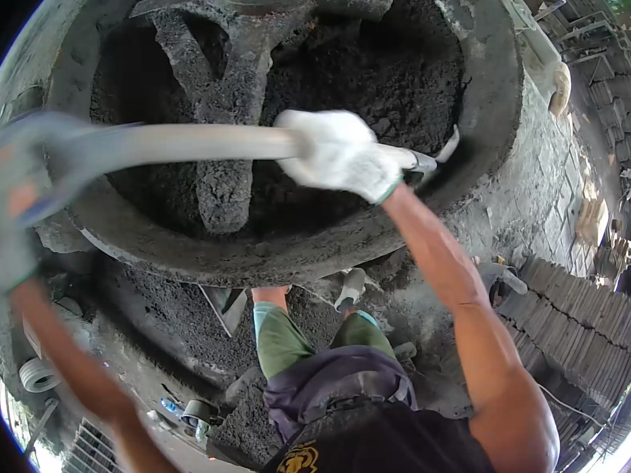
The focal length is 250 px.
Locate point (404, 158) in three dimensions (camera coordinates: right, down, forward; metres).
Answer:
(0.153, -0.137, 0.397)

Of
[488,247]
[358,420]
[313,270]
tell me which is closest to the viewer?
[358,420]

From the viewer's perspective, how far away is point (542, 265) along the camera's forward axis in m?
1.36

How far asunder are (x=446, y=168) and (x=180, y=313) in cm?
147.2

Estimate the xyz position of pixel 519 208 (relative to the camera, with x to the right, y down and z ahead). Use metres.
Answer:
(1.650, -0.237, 1.505)

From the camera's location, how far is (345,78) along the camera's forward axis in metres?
0.66

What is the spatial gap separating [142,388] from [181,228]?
1921 mm

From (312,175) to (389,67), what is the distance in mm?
673

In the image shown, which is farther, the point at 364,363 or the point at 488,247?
the point at 488,247

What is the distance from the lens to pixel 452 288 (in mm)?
290

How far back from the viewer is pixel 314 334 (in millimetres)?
1580

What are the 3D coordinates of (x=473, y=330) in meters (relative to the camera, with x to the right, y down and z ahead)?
(0.176, 0.108, 0.224)

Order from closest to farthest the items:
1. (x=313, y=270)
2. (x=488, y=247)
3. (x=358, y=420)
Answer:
(x=358, y=420), (x=313, y=270), (x=488, y=247)

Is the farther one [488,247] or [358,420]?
[488,247]

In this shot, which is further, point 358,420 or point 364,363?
point 364,363

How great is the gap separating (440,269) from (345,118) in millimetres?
228

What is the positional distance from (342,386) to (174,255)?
17.77 inches

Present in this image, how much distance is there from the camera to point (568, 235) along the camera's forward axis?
1.69m

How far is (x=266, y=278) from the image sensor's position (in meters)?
0.46

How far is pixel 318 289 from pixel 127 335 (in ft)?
5.36

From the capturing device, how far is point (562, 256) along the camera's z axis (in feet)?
5.71

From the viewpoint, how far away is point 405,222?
0.29 metres

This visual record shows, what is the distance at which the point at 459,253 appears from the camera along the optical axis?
0.918 ft
